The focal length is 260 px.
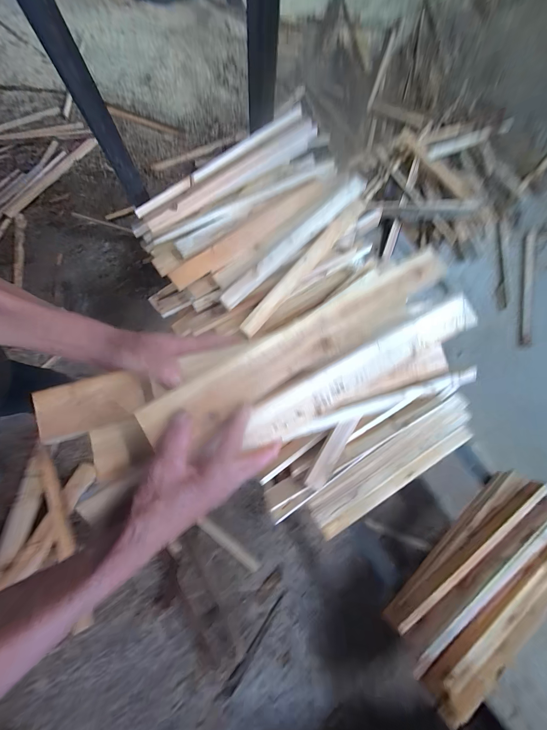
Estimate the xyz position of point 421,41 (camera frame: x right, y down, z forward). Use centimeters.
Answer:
(70.5, -153.8, 123.3)

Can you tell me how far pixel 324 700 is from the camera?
2.308 ft

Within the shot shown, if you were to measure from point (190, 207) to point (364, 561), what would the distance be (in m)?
1.104

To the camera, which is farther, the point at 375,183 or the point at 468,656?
the point at 375,183

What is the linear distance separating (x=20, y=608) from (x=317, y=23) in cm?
215.2

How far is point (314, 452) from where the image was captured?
0.607m

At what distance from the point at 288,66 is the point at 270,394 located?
5.538ft

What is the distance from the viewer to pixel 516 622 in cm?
55.9

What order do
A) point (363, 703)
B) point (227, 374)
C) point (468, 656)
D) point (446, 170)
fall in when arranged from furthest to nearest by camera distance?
point (446, 170) > point (363, 703) > point (468, 656) > point (227, 374)

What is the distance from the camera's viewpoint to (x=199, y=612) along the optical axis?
760 millimetres

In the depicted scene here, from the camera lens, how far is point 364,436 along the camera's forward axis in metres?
0.622

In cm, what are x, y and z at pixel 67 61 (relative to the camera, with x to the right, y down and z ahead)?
(-33.8, -49.8, 42.5)

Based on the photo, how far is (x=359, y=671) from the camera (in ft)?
2.380

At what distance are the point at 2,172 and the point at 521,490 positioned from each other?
1.896m

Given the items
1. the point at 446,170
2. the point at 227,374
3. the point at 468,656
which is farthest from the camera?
the point at 446,170

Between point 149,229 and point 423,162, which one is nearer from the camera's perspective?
point 149,229

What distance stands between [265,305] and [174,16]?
1390 millimetres

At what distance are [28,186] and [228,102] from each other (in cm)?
86.7

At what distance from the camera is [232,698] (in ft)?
2.353

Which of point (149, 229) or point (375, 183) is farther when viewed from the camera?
point (375, 183)

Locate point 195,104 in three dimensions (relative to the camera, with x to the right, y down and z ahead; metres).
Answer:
(-0.328, -1.089, 1.084)

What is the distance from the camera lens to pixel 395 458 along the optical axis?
669mm

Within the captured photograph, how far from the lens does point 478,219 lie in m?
1.020
